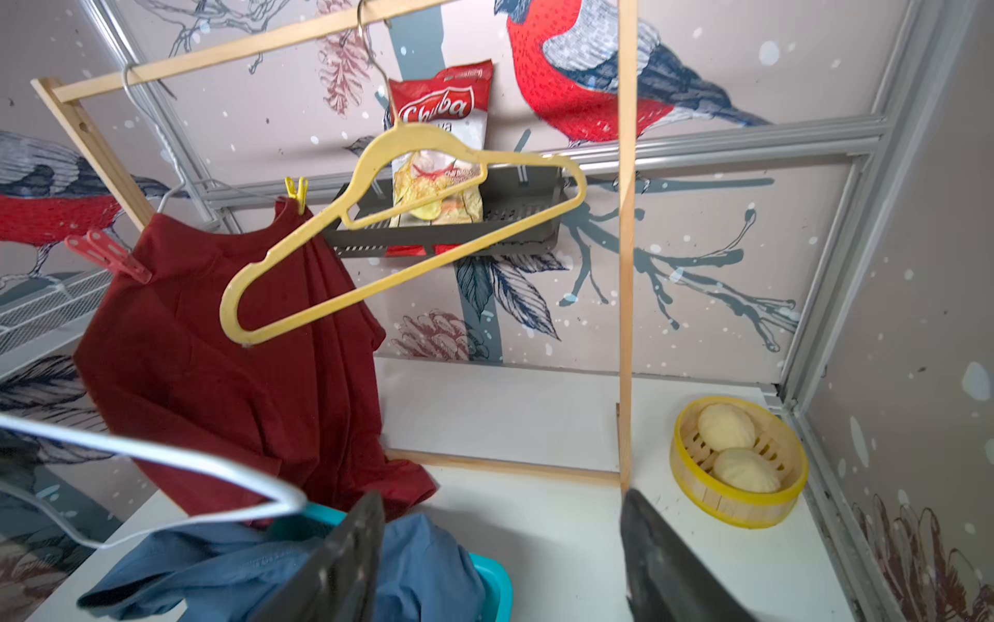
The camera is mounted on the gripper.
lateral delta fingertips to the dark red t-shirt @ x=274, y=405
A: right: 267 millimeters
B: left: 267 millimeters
B
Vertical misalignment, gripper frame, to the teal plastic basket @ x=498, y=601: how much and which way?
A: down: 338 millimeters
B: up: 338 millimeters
A
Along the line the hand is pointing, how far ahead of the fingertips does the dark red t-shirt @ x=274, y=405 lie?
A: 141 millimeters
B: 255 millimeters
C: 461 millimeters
B
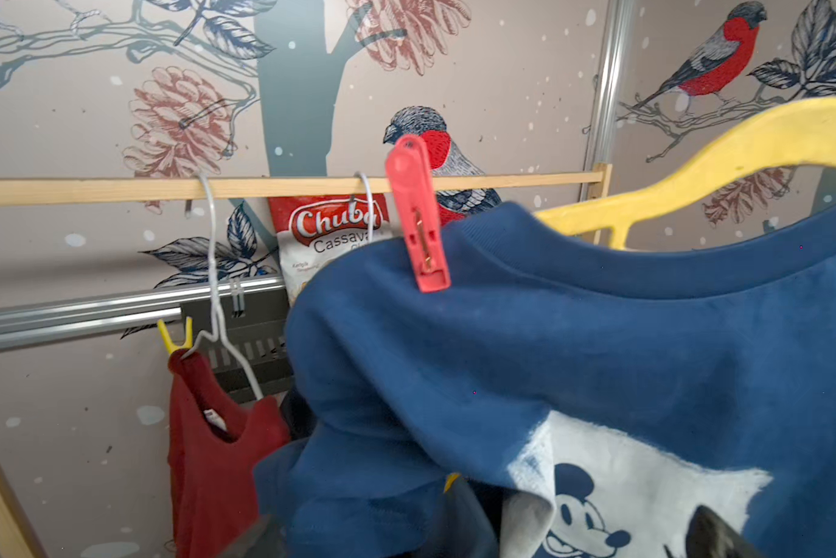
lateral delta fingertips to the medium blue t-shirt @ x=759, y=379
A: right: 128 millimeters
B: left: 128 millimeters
A
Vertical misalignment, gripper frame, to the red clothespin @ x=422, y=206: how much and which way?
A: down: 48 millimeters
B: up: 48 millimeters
B
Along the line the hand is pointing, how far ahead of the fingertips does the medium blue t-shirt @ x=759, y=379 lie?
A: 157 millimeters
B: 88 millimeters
B
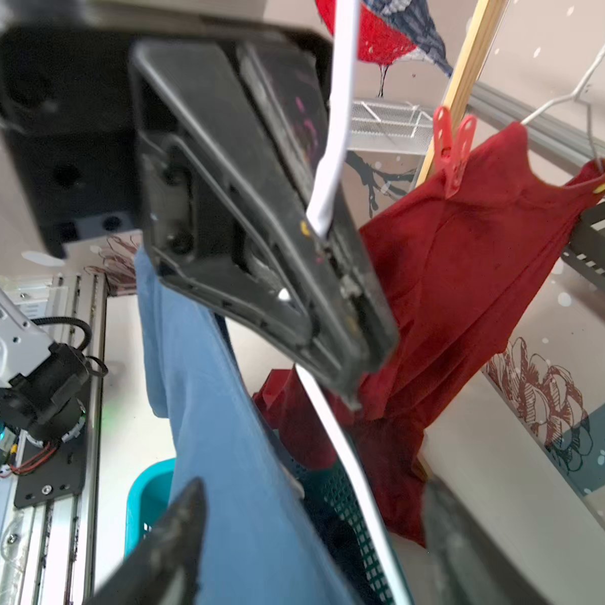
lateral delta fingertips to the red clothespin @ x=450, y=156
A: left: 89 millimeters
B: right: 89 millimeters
B
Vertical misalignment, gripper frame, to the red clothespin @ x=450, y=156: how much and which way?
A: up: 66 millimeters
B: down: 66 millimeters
A
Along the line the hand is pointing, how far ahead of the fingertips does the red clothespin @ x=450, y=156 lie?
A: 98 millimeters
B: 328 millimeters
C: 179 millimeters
C
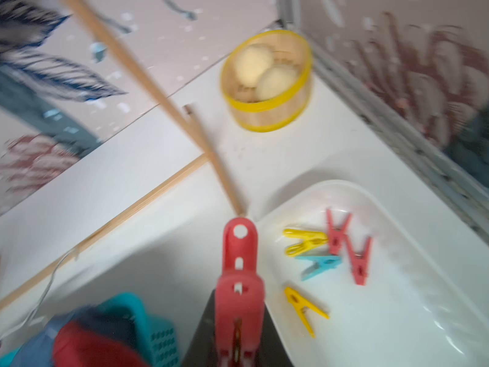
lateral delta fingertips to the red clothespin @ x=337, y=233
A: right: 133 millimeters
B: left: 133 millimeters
A
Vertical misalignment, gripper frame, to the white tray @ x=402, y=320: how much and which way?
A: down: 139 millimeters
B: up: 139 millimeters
A
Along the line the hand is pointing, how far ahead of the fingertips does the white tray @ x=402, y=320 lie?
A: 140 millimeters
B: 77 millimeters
B
